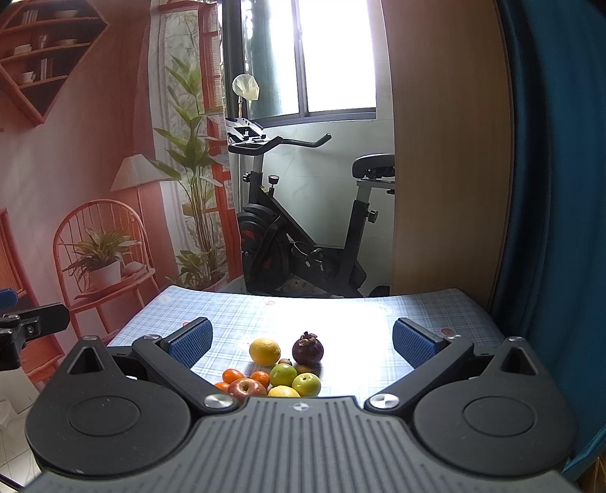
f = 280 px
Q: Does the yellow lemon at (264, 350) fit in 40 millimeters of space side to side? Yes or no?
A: no
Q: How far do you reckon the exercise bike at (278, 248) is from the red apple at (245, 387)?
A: 1059 millimeters
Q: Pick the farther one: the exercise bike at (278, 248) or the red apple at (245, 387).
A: the exercise bike
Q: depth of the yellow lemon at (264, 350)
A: 491 millimeters
